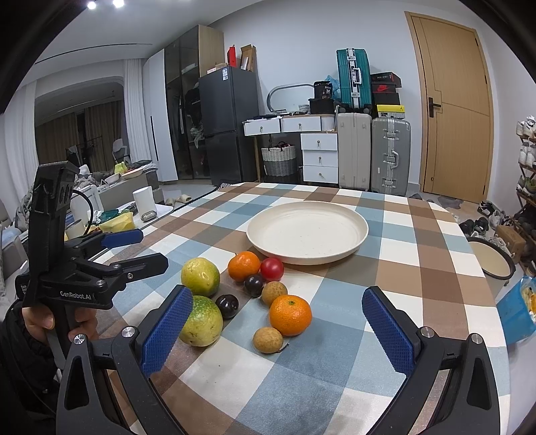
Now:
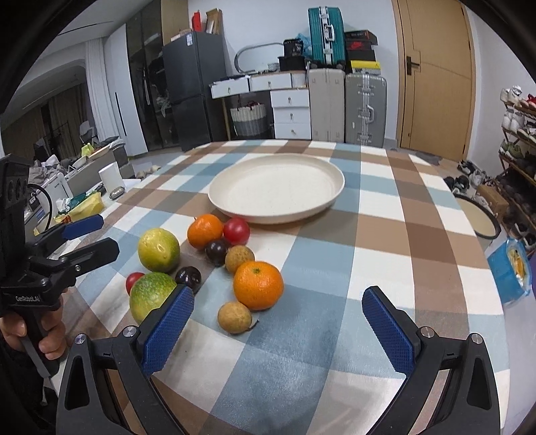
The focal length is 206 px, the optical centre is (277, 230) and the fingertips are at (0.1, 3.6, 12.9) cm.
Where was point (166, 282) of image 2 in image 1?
[211, 304]
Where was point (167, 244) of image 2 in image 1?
[211, 273]
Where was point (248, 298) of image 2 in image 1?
[282, 325]
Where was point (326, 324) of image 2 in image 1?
[345, 351]
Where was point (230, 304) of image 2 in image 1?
[266, 329]
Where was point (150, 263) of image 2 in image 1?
[193, 288]
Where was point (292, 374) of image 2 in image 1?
[313, 389]
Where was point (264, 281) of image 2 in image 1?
[297, 312]
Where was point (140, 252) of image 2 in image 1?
[184, 277]
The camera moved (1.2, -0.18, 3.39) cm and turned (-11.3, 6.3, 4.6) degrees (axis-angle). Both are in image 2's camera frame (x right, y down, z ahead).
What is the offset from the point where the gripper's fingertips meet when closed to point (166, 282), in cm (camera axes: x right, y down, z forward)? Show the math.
In image 1: (211, 304)
Lens distortion: too large to triangulate
Estimated depth: about 14.4 cm
Right of the camera: about -8.9 cm
Down from the camera: about 4.1 cm
Offset = (right, down, depth) - fingertips = (-8.9, 4.1, 14.4) - (0.1, 3.6, 12.9) = (-9.0, 0.5, 1.5) cm
If I closed now, would that point be between the fingertips? no
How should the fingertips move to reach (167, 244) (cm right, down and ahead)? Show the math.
In image 1: (211, 273)
Lens distortion: too large to triangulate
Estimated depth: about 18.1 cm
Right of the camera: about -10.8 cm
Down from the camera: about 1.4 cm
Offset = (right, down, depth) - fingertips = (-10.8, 1.4, 18.1) - (0.1, 3.6, 12.9) = (-10.9, -2.2, 5.2) cm
If I closed now, would that point be between the fingertips? no
